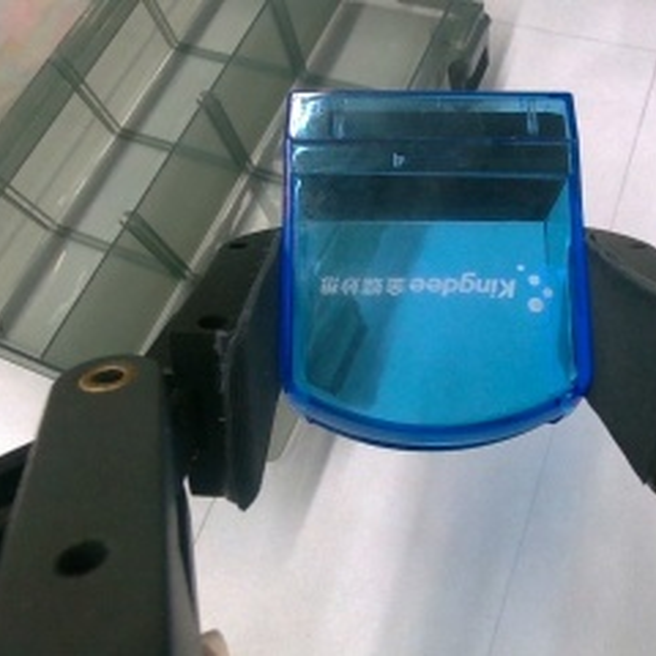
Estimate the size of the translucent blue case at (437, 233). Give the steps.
True span: about 6.2 cm
Opposite edges: (437, 94), (437, 446)
Span in pixels = 446 - 94 = 352 px
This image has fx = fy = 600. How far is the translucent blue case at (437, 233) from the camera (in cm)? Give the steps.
Depth = focal length * true span / span in pixels = 600 * 6.2 / 352 = 10.6 cm
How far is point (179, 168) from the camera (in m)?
0.190
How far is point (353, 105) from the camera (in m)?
0.106
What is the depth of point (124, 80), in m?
0.251
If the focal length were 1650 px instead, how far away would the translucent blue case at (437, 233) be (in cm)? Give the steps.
Depth = focal length * true span / span in pixels = 1650 * 6.2 / 352 = 29.1 cm
